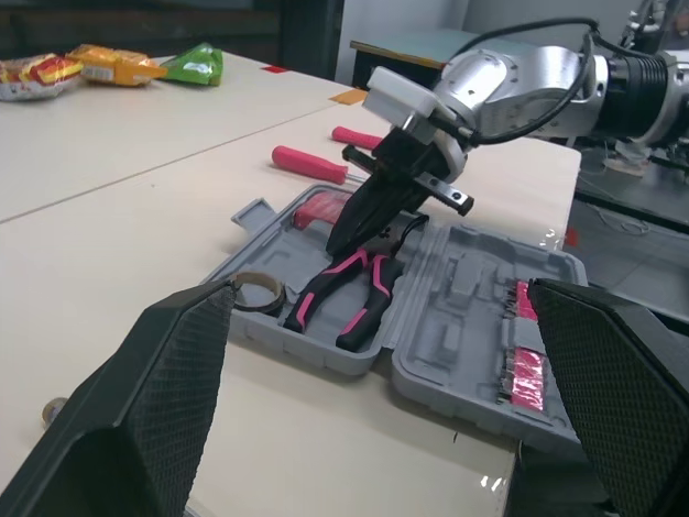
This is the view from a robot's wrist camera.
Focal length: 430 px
Answer this for the image: the point at (67, 223) closer to the camera than the point at (190, 67)? yes
Is it the point at (184, 66) or the point at (251, 471) that's farther from the camera? Tell me briefly. the point at (184, 66)
Depth reading at the point at (269, 243)? In cm, please. Tell me briefly. It's about 32.4 centimetres away.
Using depth, how far is the point at (269, 243) from the point at (251, 471)? In cm, please. Tell me briefly. I'd say 17.1 centimetres.
Report the depth value at the point at (287, 452). In cm, please. Tell me briefly. Depth: 20.0 centimetres.
